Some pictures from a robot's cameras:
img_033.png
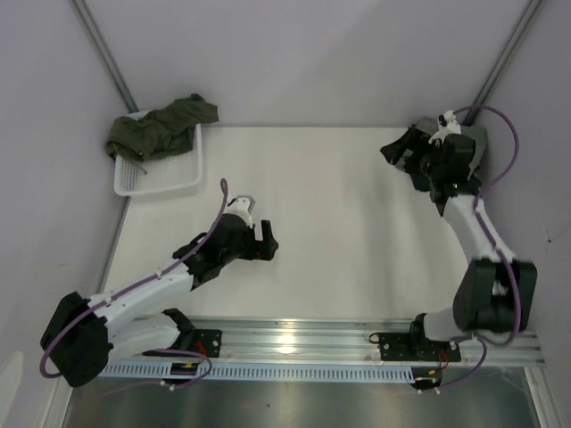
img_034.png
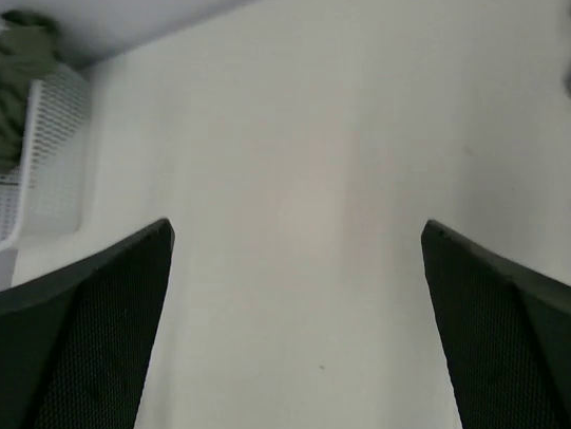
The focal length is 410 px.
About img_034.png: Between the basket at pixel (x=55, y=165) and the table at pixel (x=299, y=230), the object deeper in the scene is the basket.
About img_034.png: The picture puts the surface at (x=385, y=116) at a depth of 40.0 cm.
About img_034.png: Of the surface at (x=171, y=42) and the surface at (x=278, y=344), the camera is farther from the surface at (x=171, y=42).
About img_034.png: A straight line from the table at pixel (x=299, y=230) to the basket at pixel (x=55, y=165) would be 39.9 cm long.
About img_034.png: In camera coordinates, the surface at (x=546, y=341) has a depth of 7.3 cm.
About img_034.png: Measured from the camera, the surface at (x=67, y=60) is 60.7 cm away.
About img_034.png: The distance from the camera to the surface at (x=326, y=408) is 36.5 cm.
